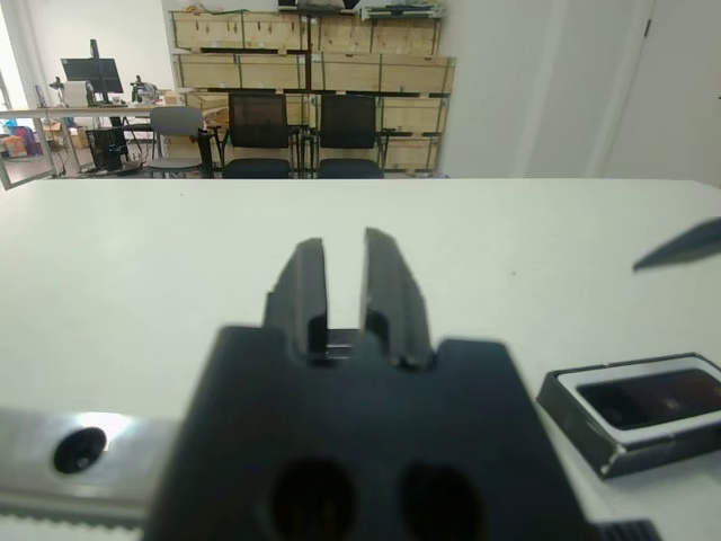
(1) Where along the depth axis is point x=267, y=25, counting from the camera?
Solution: 2.31m
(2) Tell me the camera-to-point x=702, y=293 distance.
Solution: 0.29m
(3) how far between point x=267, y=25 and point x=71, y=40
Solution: 2.07m
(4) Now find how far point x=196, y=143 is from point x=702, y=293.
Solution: 2.63m
